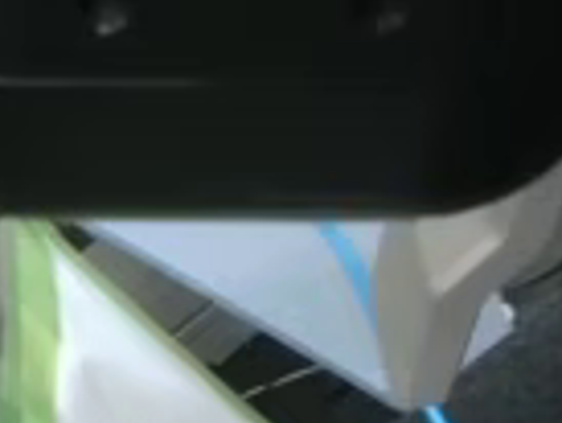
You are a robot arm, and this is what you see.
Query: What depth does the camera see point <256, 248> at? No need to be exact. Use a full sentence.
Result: From where the picture was taken, point <256, 248> is about 93 centimetres away.
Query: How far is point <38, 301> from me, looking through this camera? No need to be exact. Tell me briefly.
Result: Point <38, 301> has a depth from the camera of 68 centimetres.
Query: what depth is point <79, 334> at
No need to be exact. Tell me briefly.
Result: Point <79, 334> is at a depth of 71 centimetres.
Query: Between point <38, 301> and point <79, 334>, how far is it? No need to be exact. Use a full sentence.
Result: In the real scene, point <79, 334> and point <38, 301> are separated by 4 centimetres, point to point.
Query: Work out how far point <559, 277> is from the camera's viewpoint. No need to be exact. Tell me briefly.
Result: The distance from the camera to point <559, 277> is 121 centimetres.
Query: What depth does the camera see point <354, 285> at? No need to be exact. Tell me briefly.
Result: In camera coordinates, point <354, 285> has a depth of 100 centimetres.
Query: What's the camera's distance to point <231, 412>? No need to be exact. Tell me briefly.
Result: The scene depth at point <231, 412> is 86 centimetres.
